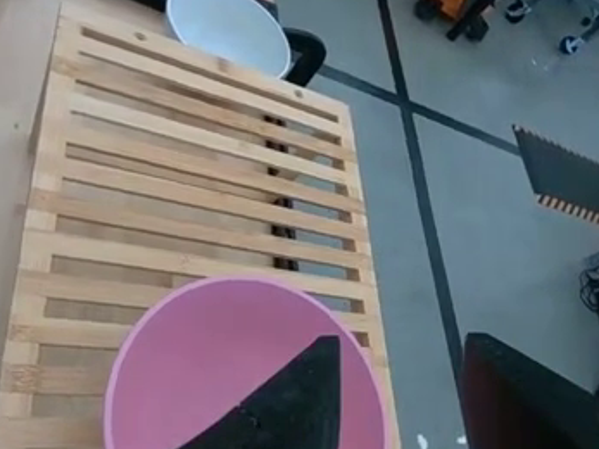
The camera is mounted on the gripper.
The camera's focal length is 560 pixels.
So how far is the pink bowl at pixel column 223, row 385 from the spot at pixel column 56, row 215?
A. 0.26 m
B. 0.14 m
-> B.
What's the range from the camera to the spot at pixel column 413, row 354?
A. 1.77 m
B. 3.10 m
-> A.
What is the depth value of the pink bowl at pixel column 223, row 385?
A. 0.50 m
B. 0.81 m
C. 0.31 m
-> C.
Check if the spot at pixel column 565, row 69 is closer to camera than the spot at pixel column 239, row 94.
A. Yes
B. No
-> B.
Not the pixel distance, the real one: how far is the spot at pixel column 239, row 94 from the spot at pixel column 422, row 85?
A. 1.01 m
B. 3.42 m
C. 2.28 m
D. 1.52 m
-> C.
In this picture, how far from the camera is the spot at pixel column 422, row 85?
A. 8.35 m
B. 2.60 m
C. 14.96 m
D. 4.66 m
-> B.
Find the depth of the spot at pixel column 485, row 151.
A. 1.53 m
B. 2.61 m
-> B.
